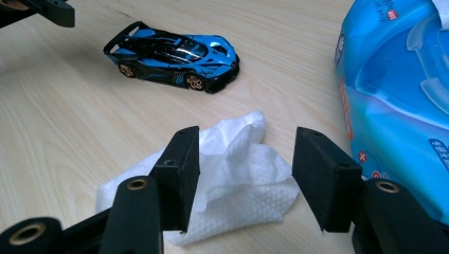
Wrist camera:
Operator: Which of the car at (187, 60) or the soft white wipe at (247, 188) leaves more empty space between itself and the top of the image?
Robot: the soft white wipe
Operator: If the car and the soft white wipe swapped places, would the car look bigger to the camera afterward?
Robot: yes
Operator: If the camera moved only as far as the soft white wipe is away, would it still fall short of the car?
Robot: yes
